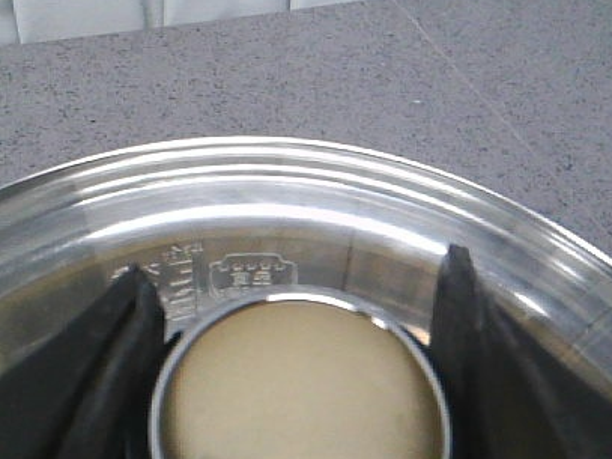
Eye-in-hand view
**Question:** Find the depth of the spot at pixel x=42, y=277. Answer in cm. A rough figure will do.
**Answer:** 17 centimetres

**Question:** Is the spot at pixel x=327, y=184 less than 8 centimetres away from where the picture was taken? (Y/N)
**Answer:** N

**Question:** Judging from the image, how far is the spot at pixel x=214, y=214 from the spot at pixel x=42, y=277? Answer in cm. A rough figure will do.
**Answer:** 4 centimetres

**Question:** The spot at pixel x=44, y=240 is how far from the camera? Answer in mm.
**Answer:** 174 millimetres

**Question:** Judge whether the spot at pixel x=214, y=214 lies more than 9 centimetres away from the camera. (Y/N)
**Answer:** Y

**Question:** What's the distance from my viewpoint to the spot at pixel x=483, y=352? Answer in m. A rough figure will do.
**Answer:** 0.10 metres

